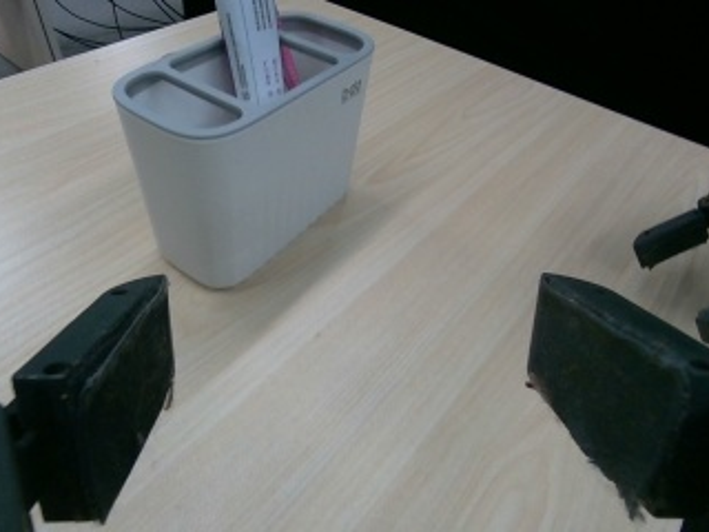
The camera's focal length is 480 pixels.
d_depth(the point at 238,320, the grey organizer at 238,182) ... 43 mm
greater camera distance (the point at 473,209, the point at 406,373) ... the point at 473,209
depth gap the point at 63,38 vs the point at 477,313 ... 1447 mm
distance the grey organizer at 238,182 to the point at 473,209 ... 202 mm
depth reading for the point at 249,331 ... 273 mm
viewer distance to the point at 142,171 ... 248 mm
